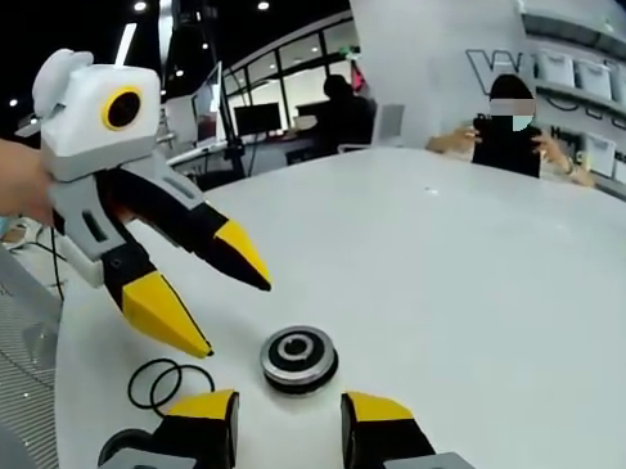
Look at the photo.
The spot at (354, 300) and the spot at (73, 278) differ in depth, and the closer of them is the spot at (354, 300).
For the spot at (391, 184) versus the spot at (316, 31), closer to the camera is the spot at (391, 184).
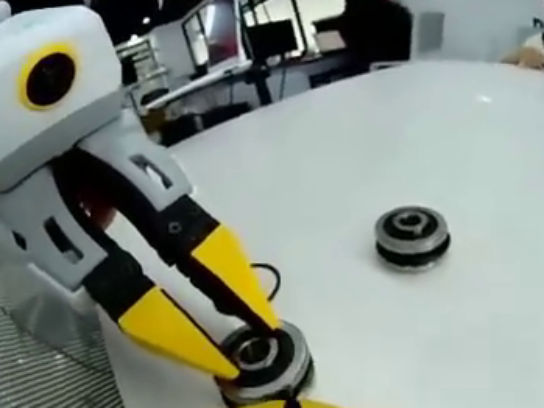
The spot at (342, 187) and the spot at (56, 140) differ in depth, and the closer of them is the spot at (56, 140).
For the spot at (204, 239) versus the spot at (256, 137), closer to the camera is the spot at (204, 239).
